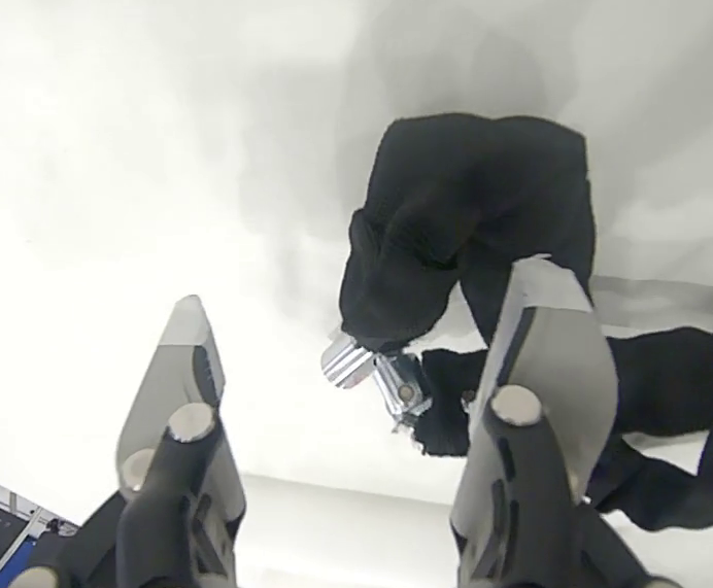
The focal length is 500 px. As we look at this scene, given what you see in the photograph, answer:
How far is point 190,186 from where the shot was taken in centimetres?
13.8

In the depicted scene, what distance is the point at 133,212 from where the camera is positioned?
0.15m

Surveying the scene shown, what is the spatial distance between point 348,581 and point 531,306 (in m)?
0.25

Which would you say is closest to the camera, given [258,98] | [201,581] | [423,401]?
[201,581]

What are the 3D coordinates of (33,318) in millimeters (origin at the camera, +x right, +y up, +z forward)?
(-135, -10, 201)

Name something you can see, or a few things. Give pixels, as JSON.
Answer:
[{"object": "black cable lock", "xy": [476, 210]}]

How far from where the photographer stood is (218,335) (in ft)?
0.62

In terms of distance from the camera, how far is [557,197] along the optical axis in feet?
0.36

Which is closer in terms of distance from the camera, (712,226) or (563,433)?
(563,433)

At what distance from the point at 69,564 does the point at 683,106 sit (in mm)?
145

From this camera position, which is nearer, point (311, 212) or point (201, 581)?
point (201, 581)

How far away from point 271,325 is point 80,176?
0.08 meters

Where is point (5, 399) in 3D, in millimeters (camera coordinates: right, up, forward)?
(-199, -60, 269)

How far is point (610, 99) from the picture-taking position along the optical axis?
10.7 cm

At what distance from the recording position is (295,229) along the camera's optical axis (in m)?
0.14

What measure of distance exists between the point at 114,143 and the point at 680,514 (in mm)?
227

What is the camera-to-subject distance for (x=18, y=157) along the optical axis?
0.453ft

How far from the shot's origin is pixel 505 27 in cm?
9.9
